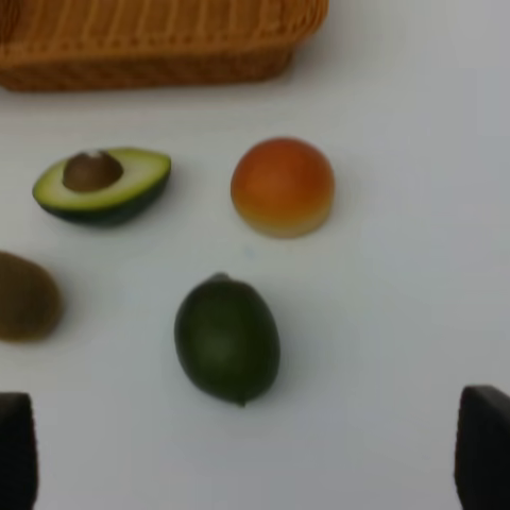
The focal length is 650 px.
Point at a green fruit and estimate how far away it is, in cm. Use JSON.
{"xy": [225, 328], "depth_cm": 32.7}
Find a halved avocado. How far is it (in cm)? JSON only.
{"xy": [129, 175], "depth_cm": 41.6}
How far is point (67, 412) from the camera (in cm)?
37.3
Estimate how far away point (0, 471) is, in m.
0.104
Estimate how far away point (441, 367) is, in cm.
36.7
